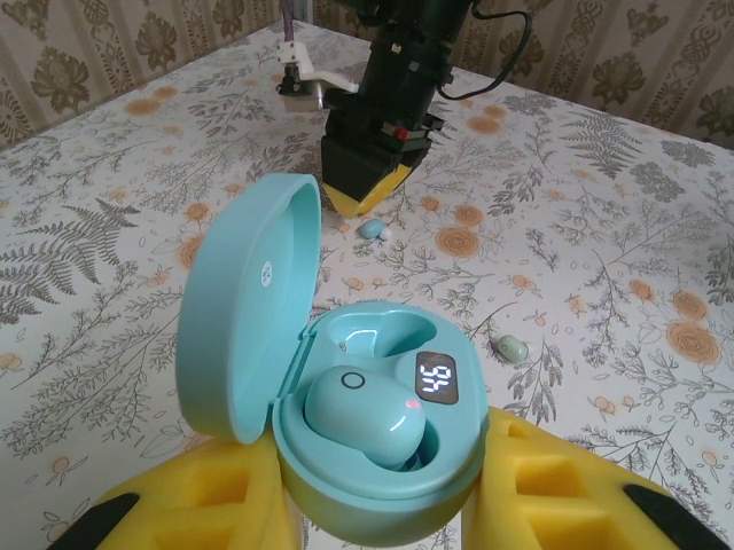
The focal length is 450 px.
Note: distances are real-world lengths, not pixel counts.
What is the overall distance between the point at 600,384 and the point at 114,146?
511mm

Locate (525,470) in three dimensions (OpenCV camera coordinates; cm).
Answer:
(2.4, 3.1, 7.0)

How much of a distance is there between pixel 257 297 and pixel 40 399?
0.930ft

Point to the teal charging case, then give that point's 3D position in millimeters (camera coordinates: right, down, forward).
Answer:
(344, 481), at (-4, 31, 67)

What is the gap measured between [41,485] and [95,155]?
1.099ft

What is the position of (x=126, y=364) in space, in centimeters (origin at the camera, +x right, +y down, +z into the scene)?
(-16.7, 6.1, 30.4)

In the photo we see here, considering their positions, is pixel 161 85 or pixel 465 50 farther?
pixel 465 50

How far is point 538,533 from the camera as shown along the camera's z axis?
0.186 ft

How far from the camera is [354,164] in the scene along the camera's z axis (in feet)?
1.125

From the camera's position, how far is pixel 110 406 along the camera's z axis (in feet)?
0.933

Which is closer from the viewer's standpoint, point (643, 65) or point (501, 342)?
point (501, 342)

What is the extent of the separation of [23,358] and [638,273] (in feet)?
1.603

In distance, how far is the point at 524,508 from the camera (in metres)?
0.059

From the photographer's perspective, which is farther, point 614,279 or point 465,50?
point 465,50

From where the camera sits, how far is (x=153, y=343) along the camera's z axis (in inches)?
12.48

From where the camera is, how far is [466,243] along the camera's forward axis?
0.407 metres

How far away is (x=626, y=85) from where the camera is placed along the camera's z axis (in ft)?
2.017

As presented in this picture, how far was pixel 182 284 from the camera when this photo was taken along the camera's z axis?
35.4cm
